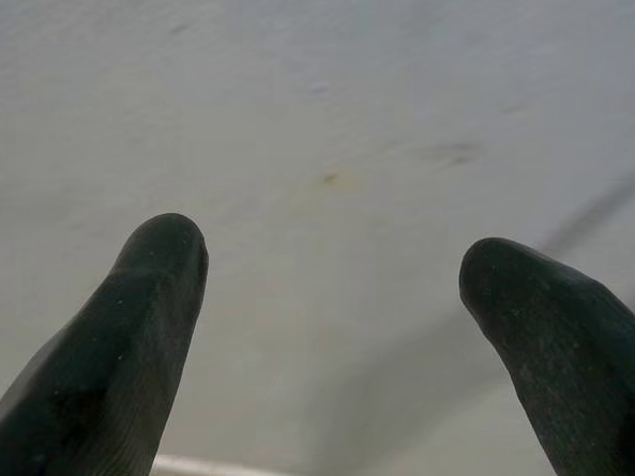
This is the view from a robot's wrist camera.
Q1. In the actual world, the surface at 349,140 is how far from the surface at 423,61 (metres)? Roughly is fine.
A1. 0.06 m

Q2. For the log: distance between the surface at 487,55 and the surface at 10,19 (metres)? Roughly is fine.
A2. 0.24 m

Q3. Camera-to-surface at 316,175 range (metres)? Roughly is fine.
A3. 0.26 m

Q4. how far is it the surface at 543,174 to the surface at 316,175
Give it in metres. Roughly is fine.
A4. 0.13 m

Q5. For this image, determine the depth of the surface at 349,140. Give it in metres. Roughly is fine.
A5. 0.24 m

Q6. How far away does the surface at 543,174 sit from the point where this was shot (metres)? Roughly is fine.
A6. 0.24 m

Q7. Check whether the distance from the camera to the surface at 10,19 exceeds 0.3 m.
A7. no

